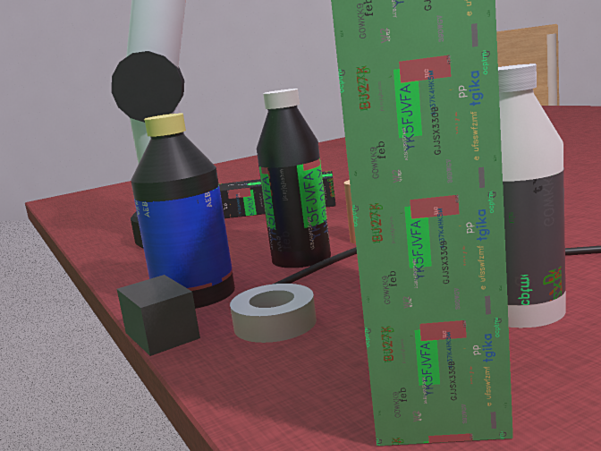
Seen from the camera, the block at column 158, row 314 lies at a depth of 42.2 cm.
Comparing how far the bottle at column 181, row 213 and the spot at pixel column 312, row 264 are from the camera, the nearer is the bottle at column 181, row 213.
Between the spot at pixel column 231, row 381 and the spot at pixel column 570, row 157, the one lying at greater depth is the spot at pixel column 570, row 157.
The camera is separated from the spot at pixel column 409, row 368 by 28.8 cm.
